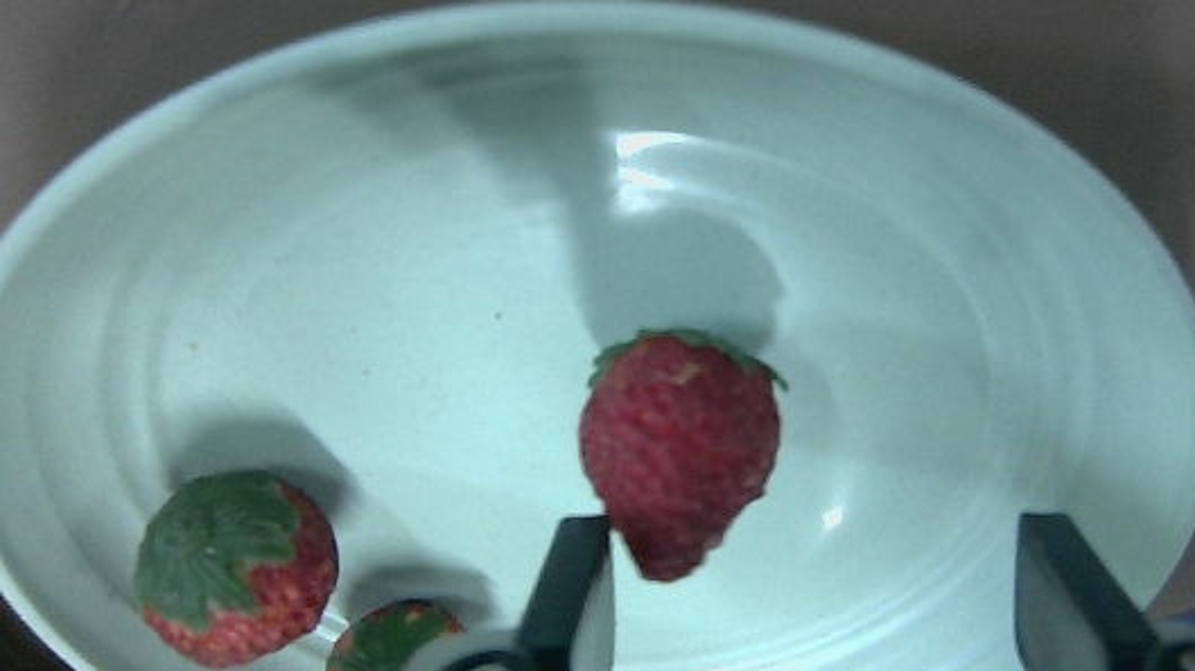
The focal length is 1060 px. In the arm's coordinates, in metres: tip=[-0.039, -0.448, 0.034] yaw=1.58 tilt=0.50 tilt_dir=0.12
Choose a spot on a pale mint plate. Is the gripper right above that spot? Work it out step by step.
Pale mint plate: at (349, 267)
Spot straight below the gripper: (797, 415)
Offset right in the image ≈ -0.066 m
Offset up in the image ≈ 0.040 m
Image right, in the arm's axes = (cos(yaw), sin(yaw)) = (cos(1.58), sin(1.58)) = (-0.009, 1.000)
Image up, in the arm's axes = (-sin(yaw), cos(yaw)) = (-1.000, -0.009)
Move = offset right × image right + offset up × image up = -0.066 × (-0.009, 1.000) + 0.040 × (-1.000, -0.009) = (-0.039, -0.066) m
Goal = tip + move = (-0.039, -0.448) + (-0.039, -0.066) = (-0.078, -0.514) m
Distance to move = √((-0.039)² + (-0.066)²) = 0.077 m
Lined up (within 0.02 m)? 0.077 ≥ 0.02, so no
